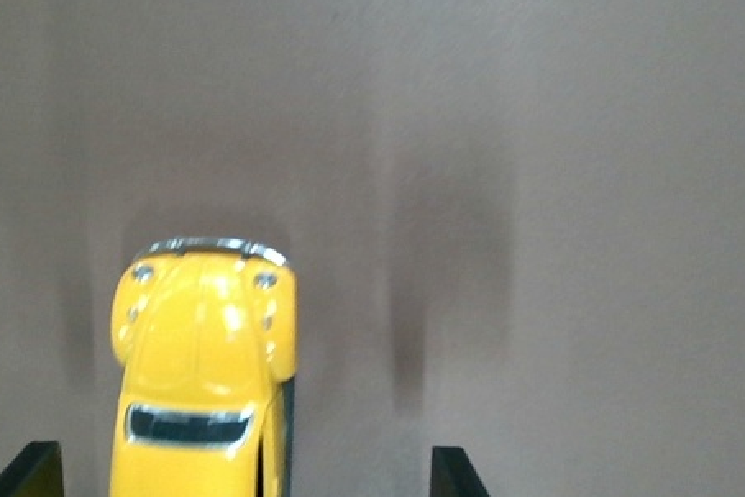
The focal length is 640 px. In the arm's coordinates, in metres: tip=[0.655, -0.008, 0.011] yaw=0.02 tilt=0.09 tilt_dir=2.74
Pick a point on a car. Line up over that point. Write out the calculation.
Car: at (204, 307)
Spot straight below the gripper: (252, 459)
Gap right in the image ~ -0.009 m
Gap up in the image ~ 0.042 m
Image right, in the arm's axes = (cos(yaw), sin(yaw)) = (cos(0.02), sin(0.02)) = (1.000, 0.020)
Image up, in the arm's axes = (-sin(yaw), cos(yaw)) = (-0.020, 1.000)
Move = gap right * image right + gap up * image up = -0.009 * (1.000, 0.020) + 0.042 * (-0.020, 1.000) = (-0.010, 0.042) m
New position = tip + move = (0.655, -0.008) + (-0.010, 0.042) = (0.645, 0.034) m
Distance to move = sqrt((-0.010)**2 + 0.042**2) = 0.043 m
Lined up already (within 0.02 m)? 0.043 >= 0.02, so no
